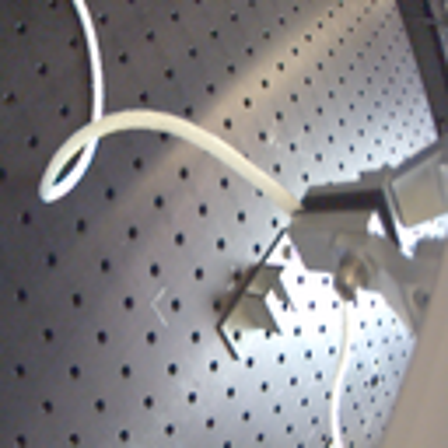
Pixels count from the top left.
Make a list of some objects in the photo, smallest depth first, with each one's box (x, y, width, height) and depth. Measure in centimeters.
- white cable: [46, 0, 59, 203]; 21.2 cm
- metal bracket: [217, 234, 77, 123]; 28.0 cm

